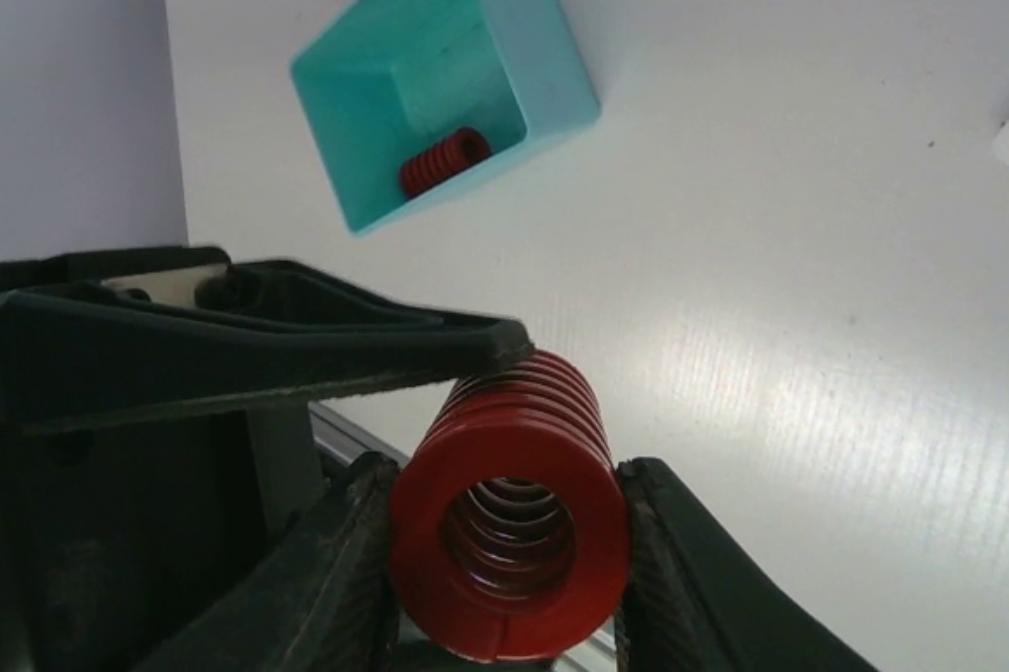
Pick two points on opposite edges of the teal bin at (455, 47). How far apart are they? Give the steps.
Physical size ≈ 15.4 cm
Edges: (307, 119), (560, 3)
Size in the image = √((560 - 307)² + (119 - 3)²) = 278 px
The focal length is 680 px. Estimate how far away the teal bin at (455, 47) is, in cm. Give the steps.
Depth = focal length · physical size / size in the image = 680 · 15.4 / 278 = 37.7 cm
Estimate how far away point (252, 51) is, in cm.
51.1
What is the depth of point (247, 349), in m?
0.10
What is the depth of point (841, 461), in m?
0.30
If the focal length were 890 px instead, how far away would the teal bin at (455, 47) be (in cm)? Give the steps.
Depth = focal length · physical size / size in the image = 890 · 15.4 / 278 = 49.3 cm
